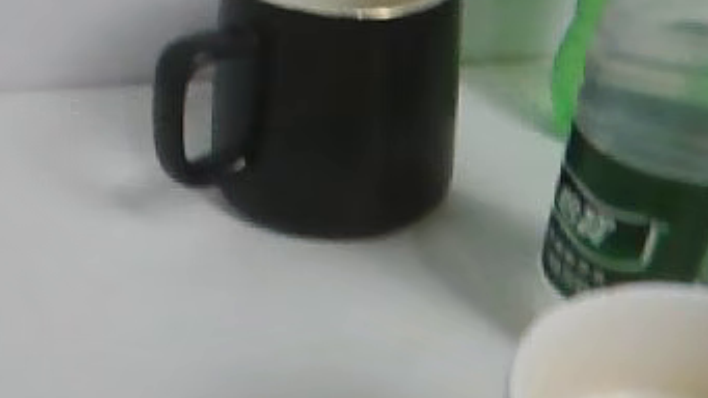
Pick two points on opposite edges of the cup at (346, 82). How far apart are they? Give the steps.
Physical size ≈ 10.5 cm
Edges: (156, 69), (457, 90)
Apparent size = √((457 − 156)² + (90 − 69)²) = 302 px
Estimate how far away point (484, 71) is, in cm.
48.7
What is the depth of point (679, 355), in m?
0.213
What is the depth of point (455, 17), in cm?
34.5
